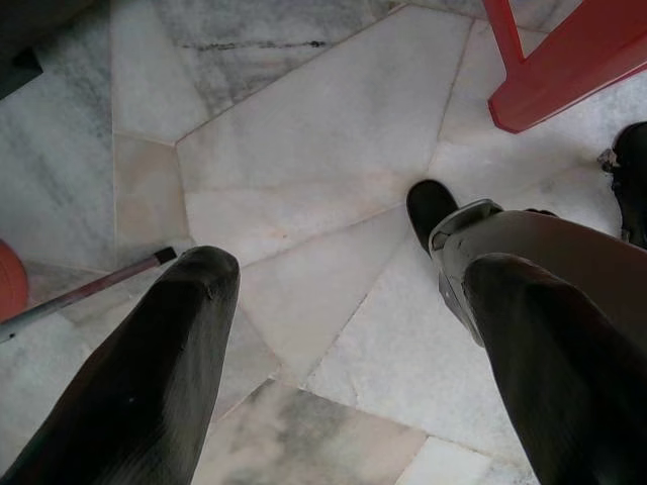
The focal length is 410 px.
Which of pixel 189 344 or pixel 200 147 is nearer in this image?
pixel 189 344

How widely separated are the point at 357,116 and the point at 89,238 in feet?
1.68

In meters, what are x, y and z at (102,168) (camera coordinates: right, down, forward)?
(-0.378, -0.127, 0.684)

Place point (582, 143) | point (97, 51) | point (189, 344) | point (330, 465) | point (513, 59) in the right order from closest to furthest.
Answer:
point (189, 344), point (513, 59), point (582, 143), point (97, 51), point (330, 465)

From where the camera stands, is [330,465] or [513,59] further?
[330,465]

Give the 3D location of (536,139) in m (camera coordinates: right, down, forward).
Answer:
(0.296, -0.147, 0.574)

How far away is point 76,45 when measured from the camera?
0.65 meters

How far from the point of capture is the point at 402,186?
0.61 m

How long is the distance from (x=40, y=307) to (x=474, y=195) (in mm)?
631

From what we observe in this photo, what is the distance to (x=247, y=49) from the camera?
0.60 metres

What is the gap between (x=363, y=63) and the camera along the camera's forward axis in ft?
1.92

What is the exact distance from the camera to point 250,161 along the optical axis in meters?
0.64

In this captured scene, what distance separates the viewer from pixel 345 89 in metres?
0.59

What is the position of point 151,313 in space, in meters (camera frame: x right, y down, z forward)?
(-0.029, 0.012, 0.067)

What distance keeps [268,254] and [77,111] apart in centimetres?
39.6

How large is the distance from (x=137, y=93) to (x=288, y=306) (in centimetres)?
41.9

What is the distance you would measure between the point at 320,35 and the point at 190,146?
0.26 meters

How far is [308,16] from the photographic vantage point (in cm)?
58.2

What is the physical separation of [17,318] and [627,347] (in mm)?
669

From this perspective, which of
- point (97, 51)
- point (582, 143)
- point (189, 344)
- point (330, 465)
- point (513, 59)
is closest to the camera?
point (189, 344)

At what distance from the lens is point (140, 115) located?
65.3 cm

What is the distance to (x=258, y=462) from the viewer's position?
755 millimetres
